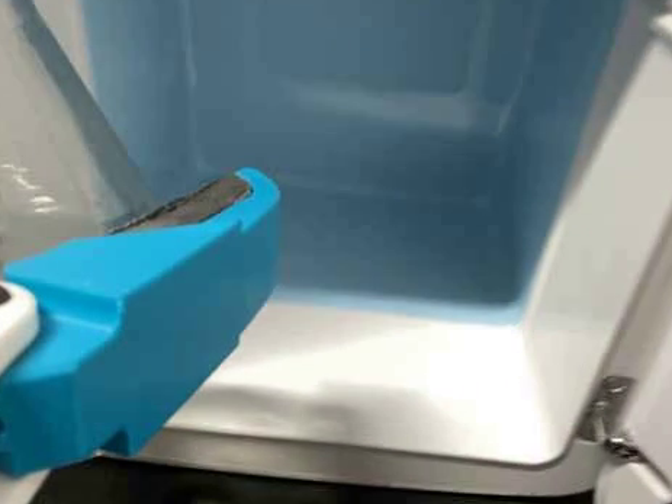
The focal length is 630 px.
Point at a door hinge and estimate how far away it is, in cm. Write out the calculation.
Pixel: (600, 429)
Edge pixels: (604, 378), (611, 455)
Size in the image = sqrt((611 - 604)**2 + (455 - 378)**2) = 77 px
Physical size ~ 2.8 cm
Depth = focal length * physical size / size in the image = 630 * 2.8 / 77 = 22.9 cm
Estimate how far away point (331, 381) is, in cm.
28.2
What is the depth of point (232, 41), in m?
0.36
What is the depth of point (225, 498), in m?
0.26
